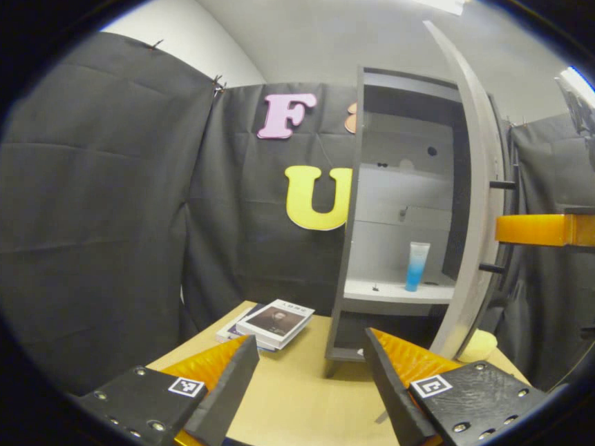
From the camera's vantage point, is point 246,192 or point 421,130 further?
point 246,192

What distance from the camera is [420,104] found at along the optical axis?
1.748 feet

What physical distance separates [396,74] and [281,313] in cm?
101.2

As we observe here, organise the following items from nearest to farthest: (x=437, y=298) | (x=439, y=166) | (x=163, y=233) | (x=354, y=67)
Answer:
1. (x=437, y=298)
2. (x=439, y=166)
3. (x=163, y=233)
4. (x=354, y=67)

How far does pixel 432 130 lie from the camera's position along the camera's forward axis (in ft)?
2.332

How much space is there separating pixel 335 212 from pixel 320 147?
39.3cm

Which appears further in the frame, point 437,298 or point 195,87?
point 195,87

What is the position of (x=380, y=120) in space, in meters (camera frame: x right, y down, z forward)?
(0.323, -0.470, 0.751)

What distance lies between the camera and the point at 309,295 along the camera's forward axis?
1.072m

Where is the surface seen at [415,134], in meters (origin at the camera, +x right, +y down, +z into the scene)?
(0.464, -0.406, 0.727)

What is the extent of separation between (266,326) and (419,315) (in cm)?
62.6

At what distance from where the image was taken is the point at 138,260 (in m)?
0.825

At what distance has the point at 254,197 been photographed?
1.122m

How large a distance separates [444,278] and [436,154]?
21.46 inches

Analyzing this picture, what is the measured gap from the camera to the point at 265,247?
1.108 metres

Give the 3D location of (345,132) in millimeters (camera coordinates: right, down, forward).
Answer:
(244, -541, 1057)

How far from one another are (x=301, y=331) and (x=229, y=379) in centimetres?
87.4

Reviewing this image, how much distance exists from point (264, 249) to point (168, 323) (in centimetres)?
71.1

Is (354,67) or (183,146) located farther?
(354,67)

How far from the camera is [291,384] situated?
499 millimetres

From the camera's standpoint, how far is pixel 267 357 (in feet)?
2.066

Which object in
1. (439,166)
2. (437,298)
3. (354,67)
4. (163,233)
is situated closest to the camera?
(437,298)

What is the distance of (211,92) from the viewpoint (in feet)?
3.758
